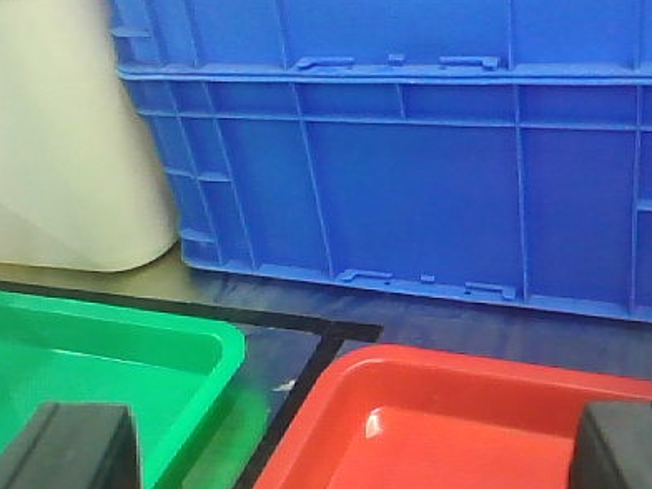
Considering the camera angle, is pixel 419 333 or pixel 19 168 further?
pixel 19 168

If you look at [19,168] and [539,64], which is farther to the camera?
[19,168]

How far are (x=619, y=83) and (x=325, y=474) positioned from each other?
0.26 metres

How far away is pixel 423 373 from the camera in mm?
463

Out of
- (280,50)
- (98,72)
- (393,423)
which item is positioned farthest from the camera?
(98,72)

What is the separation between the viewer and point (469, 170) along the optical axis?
497 mm

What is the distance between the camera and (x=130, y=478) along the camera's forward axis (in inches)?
4.22

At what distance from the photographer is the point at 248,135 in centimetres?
55.0

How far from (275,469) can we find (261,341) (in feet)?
0.49

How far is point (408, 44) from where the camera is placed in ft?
1.54

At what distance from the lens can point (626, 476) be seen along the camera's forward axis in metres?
0.09

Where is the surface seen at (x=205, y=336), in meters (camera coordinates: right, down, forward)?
(-0.077, 0.059, 0.527)

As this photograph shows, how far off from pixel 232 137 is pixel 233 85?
0.04 m

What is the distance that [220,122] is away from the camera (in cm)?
55.2

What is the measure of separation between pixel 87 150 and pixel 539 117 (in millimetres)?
320

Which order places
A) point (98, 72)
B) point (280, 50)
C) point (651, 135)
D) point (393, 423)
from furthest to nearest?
point (98, 72) > point (280, 50) > point (393, 423) > point (651, 135)

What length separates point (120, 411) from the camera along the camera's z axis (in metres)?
0.11

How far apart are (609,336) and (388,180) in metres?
0.17

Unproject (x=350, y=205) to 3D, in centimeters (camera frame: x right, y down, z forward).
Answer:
(1.6, -2.6, 55.1)

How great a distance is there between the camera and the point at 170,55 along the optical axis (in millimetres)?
541

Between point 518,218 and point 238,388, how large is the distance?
205 mm

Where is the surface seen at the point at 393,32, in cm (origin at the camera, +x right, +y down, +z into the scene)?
(3.9, -12.1, 46.8)

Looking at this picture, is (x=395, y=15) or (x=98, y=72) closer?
(x=395, y=15)
